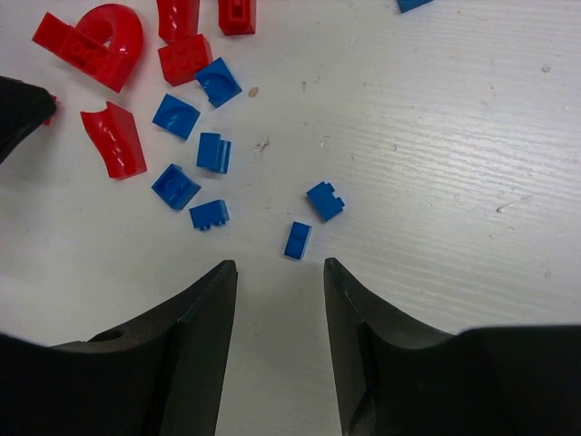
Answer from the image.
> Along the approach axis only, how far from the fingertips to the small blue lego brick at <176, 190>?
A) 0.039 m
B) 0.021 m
A
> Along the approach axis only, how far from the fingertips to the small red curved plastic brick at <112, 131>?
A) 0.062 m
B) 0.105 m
A
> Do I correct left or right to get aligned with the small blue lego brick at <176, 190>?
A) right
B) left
B
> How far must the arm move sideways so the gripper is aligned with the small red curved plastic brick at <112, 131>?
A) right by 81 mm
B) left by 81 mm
B
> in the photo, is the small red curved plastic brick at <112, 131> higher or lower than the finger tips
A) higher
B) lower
A
